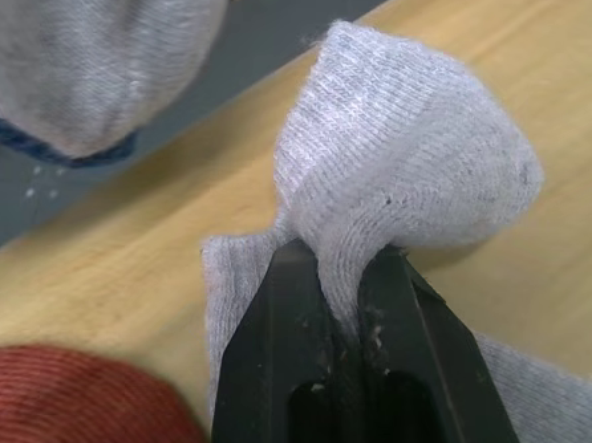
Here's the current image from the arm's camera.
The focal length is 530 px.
Along the optical axis, the spot at pixel (578,27) lies beyond the spot at pixel (320,101) by 0.041 metres.
